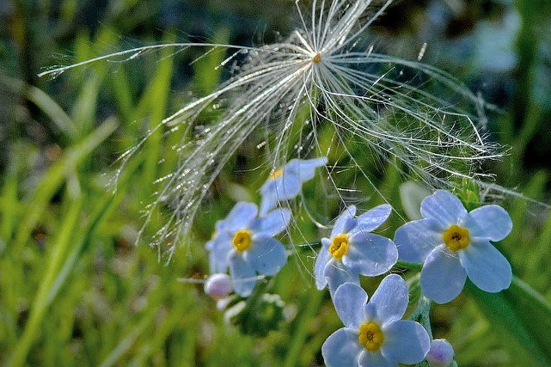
Camera-to-blue flower at x=375, y=336 range?
(A) 0.066 m
(B) 0.031 m
Answer:
A
Checking: how far is the flower cluster at x=359, y=258 from my camera right now?
(A) 0.065 m
(B) 0.030 m
(C) 0.142 m
Answer:
A
What's the camera depth reading for the dandelion seed?
(A) 0.077 m
(B) 0.049 m
Answer:
A
